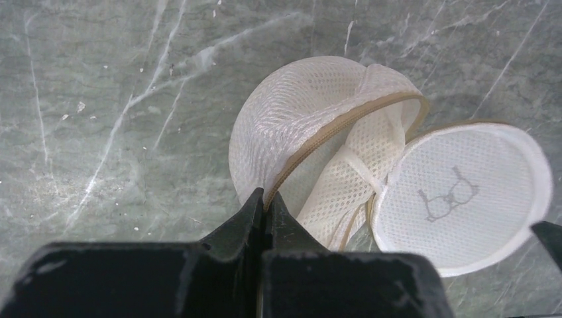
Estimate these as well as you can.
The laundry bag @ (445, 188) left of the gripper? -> no
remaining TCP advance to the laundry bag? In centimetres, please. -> ~6.9 cm
